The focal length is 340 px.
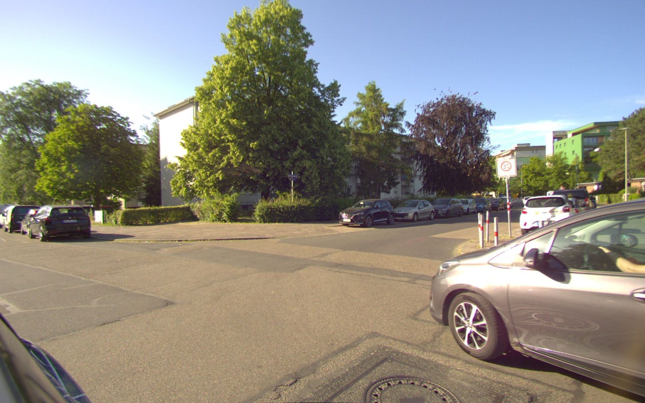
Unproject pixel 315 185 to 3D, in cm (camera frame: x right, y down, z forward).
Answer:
(-12, -98, 2225)

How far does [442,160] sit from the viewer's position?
186ft

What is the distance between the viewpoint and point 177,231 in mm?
17249

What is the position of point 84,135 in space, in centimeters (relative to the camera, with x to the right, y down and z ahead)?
(-2211, -599, 3183)

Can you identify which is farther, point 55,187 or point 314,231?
point 55,187

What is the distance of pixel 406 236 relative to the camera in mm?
13458

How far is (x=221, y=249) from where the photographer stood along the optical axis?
10836mm

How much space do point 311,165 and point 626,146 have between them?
140ft

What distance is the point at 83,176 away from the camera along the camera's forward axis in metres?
29.2

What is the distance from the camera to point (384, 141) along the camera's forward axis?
3579 centimetres

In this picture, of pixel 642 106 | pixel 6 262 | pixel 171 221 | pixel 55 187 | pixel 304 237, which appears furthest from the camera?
pixel 642 106

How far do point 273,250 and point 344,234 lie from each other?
5522 mm

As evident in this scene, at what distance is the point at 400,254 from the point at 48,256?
10.1 m

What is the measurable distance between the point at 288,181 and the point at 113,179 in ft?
61.1

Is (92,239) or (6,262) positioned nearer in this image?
(6,262)

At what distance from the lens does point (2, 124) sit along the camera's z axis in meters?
49.8

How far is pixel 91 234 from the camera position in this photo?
1705cm

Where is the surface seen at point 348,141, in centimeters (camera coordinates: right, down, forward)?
(285, -520, 3049)

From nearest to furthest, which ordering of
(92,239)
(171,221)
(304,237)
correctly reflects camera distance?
(304,237) → (92,239) → (171,221)

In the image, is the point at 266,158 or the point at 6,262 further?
the point at 266,158

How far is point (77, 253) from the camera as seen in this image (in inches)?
399

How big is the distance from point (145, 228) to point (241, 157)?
7182 mm

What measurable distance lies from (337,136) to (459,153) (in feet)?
131
